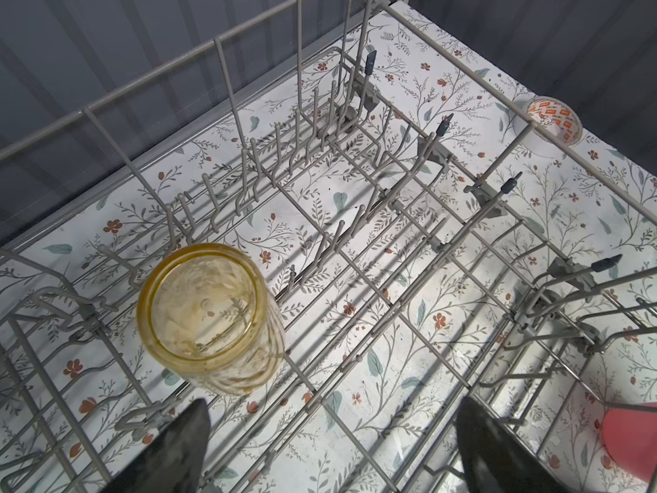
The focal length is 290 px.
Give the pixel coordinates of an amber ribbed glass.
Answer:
[202,313]

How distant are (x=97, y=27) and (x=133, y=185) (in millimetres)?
153

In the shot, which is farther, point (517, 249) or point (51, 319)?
point (517, 249)

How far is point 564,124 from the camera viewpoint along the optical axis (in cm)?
45.6

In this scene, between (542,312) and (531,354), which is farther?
(531,354)

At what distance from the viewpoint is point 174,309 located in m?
0.139

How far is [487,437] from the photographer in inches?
2.95

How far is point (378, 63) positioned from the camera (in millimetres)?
486

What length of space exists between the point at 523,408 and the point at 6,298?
1.838ft

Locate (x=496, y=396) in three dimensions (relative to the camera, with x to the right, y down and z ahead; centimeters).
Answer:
(16.9, 14.1, 28.9)

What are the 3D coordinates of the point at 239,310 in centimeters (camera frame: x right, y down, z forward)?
(-4.4, 3.0, 14.6)

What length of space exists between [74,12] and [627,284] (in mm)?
677

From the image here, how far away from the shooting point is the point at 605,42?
1.392ft

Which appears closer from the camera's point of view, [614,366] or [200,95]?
[614,366]

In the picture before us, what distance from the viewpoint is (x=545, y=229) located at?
0.393 m

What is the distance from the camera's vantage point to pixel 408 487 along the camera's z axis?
0.893 ft

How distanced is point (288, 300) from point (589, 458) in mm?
350

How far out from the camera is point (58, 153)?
0.335 meters
